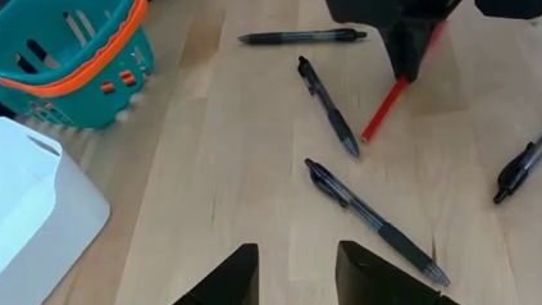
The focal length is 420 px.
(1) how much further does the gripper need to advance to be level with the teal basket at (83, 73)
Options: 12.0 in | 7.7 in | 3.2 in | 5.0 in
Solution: 12.0 in
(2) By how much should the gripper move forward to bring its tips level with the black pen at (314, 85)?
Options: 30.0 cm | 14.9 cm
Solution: 30.0 cm
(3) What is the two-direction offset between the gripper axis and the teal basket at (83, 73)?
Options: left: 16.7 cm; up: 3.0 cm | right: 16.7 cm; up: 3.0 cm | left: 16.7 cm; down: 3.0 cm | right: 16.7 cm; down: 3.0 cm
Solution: left: 16.7 cm; up: 3.0 cm
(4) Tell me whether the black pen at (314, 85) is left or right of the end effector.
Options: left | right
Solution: right
